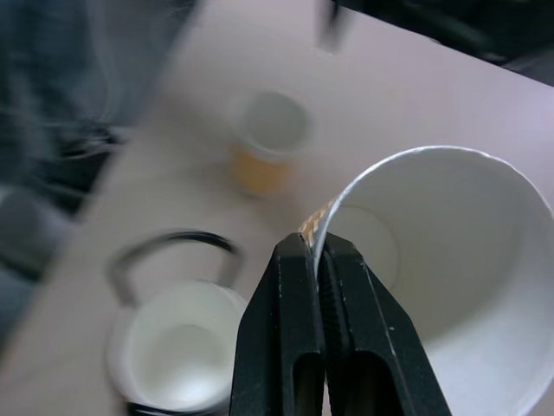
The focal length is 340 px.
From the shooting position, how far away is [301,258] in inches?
2.90

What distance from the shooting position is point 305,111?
0.314m

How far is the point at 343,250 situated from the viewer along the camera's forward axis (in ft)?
0.253

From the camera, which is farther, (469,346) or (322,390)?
(469,346)

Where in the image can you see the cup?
(450, 287)

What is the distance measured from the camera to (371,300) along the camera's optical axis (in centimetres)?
6.6

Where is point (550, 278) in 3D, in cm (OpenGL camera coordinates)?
(8.3, -2.1, -10.0)

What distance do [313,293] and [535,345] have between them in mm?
81

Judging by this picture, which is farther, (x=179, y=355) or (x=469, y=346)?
(x=179, y=355)

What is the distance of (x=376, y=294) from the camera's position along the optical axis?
0.067 metres

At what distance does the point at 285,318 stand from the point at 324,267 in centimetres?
1.9

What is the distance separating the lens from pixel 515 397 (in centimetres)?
9.5

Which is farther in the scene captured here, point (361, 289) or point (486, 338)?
point (486, 338)

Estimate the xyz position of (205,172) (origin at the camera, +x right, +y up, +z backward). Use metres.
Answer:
(-0.070, 0.037, -0.358)

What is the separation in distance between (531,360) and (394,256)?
64 mm

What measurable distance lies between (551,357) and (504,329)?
0.014m

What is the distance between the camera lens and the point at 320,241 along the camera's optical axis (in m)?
0.078

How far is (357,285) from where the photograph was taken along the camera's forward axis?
6.8cm
